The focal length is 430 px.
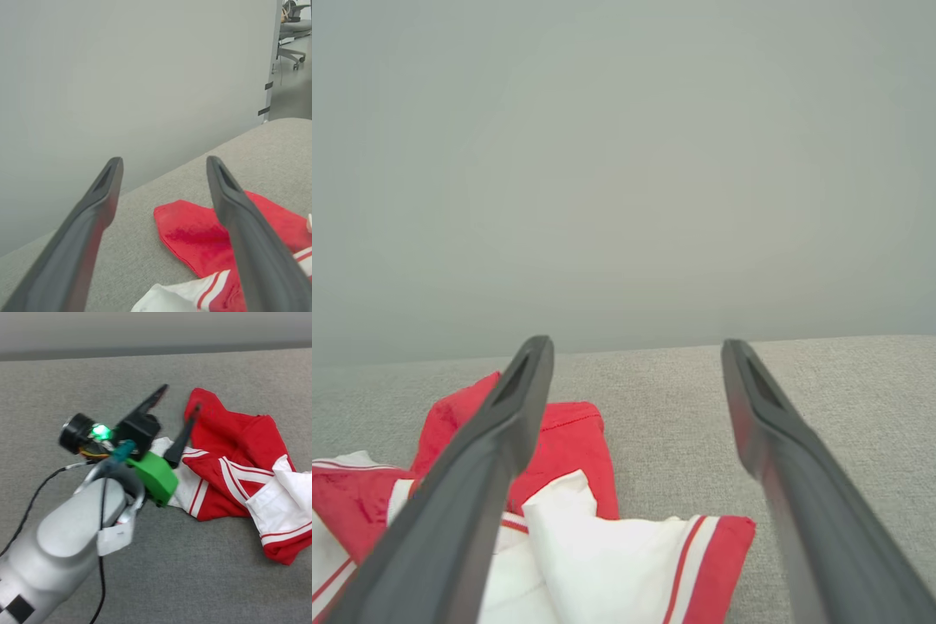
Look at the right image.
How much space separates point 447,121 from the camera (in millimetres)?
547

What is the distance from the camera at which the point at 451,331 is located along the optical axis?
2.277ft

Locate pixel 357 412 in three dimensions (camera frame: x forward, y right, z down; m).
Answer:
(0.375, -0.238, 0.090)

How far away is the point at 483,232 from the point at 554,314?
159 millimetres

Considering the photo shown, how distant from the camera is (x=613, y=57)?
1.627 feet

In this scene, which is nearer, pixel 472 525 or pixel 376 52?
pixel 472 525

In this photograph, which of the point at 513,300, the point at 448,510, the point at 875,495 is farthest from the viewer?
the point at 513,300

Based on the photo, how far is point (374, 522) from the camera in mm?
211

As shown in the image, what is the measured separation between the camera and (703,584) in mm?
163

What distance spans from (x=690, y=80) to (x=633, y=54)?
0.240ft

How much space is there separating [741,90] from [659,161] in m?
0.13

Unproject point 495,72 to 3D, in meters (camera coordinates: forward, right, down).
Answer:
(0.515, -0.158, -0.294)

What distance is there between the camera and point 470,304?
0.67 metres

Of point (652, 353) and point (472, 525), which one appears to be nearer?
point (472, 525)

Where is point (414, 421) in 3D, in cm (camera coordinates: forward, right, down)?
(35.6, -17.6, 9.3)

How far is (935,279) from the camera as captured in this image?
22.89 inches

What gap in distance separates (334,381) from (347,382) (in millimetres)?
21

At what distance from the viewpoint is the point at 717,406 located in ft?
1.14

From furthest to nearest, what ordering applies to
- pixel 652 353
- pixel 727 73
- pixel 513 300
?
pixel 513 300, pixel 727 73, pixel 652 353

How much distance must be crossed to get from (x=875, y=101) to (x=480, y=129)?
48.4cm

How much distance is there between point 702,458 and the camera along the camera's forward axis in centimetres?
29.1

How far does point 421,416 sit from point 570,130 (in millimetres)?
379

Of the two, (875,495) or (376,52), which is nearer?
(875,495)
